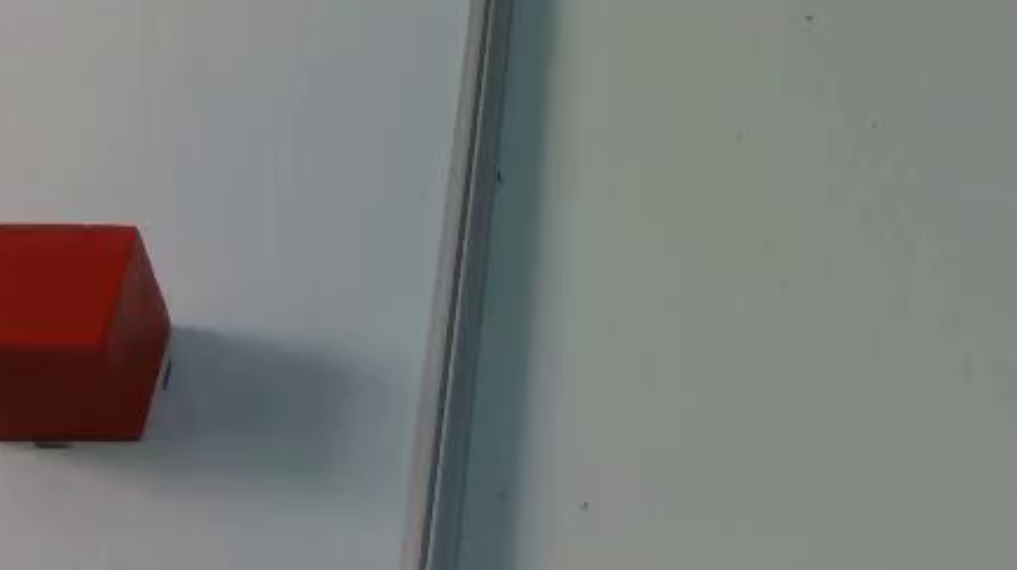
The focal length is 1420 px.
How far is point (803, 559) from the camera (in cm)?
43.6
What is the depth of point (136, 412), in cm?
45.4
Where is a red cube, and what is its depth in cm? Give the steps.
Position in the image: (52, 330)
Endpoints: (51, 225), (51, 440)
Apparent size = 440 - 225 = 215 px
Real size ~ 6.8 cm
Depth = focal length * real size / apparent size = 1420 * 6.8 / 215 = 44.9 cm
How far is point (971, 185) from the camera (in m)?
0.542
